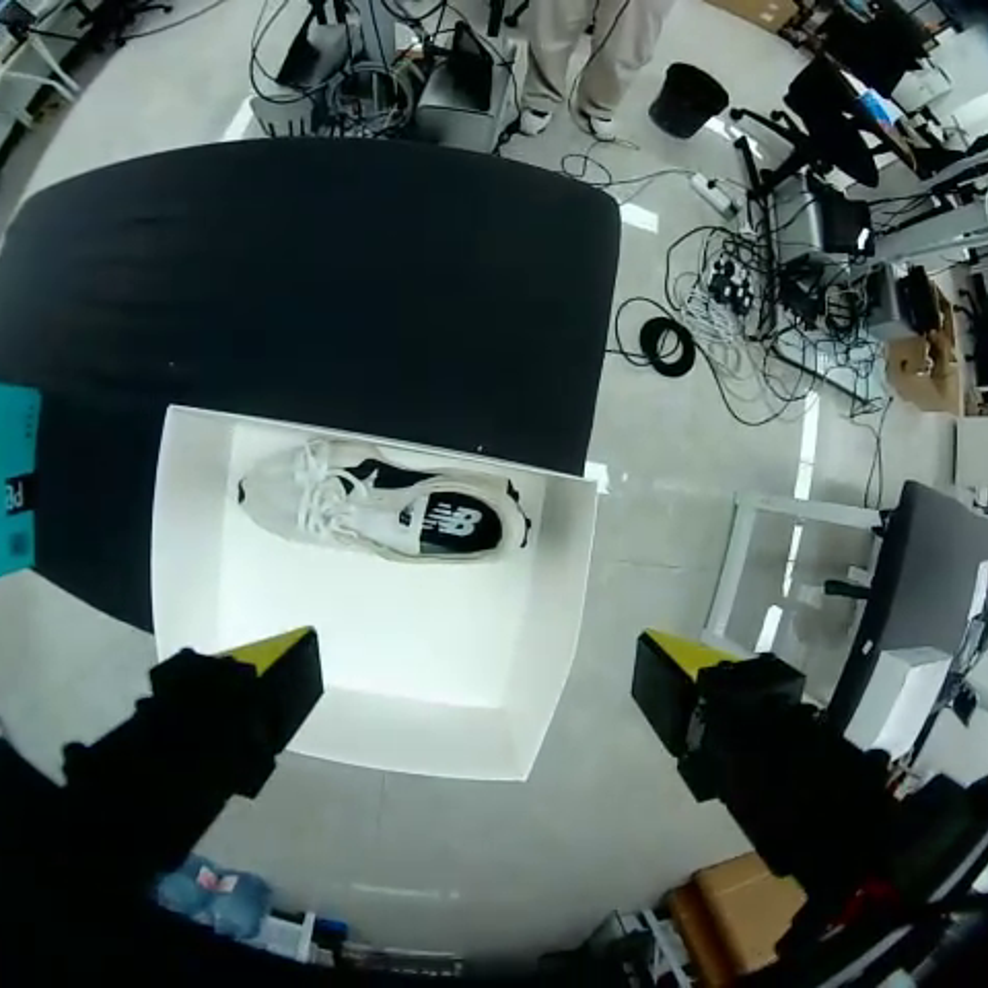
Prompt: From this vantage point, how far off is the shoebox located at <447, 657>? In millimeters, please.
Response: I'd say 481 millimeters.

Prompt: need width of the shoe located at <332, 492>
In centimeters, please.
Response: 8 centimeters

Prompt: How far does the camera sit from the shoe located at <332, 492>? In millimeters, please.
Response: The camera is 383 millimeters from the shoe located at <332, 492>.

